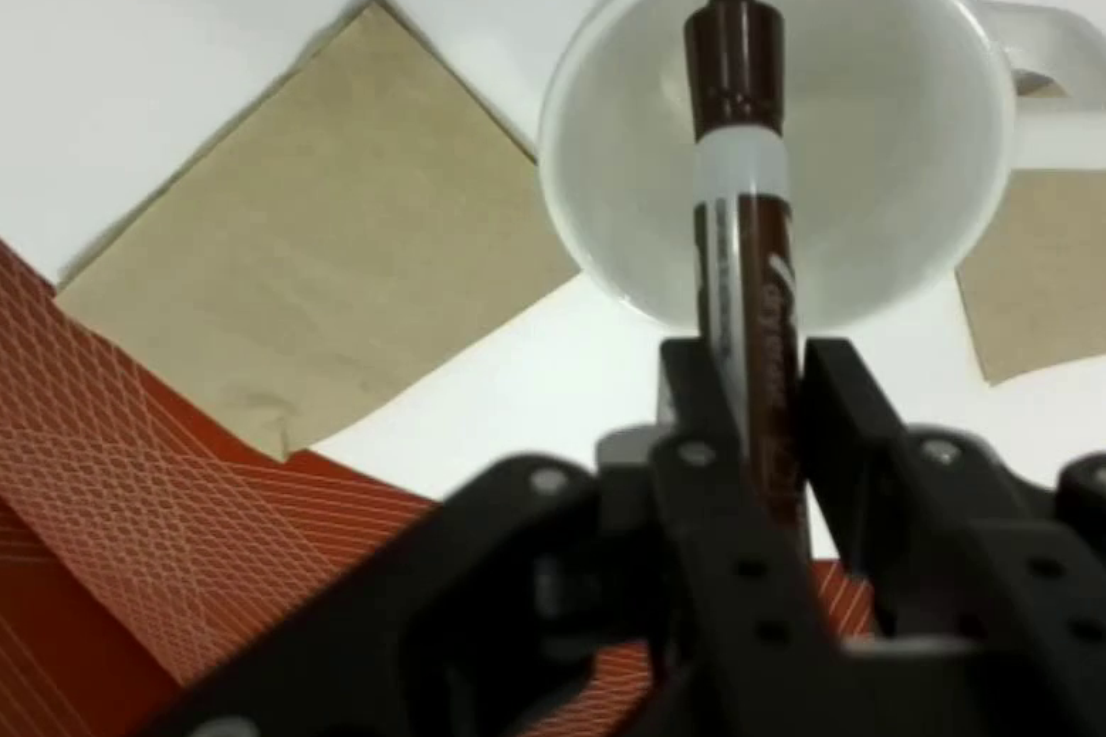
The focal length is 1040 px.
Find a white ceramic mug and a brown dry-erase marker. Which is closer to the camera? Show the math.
White ceramic mug: at (913, 129), depth ≈ 23.1 cm
Brown dry-erase marker: at (743, 281), depth ≈ 16.6 cm
Comparison: 16.6 < 23.1
Closer: brown dry-erase marker
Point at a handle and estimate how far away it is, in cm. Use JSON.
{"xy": [1083, 129], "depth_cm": 21.1}
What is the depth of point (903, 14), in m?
0.207
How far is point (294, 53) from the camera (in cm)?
30.3
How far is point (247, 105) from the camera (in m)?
0.315
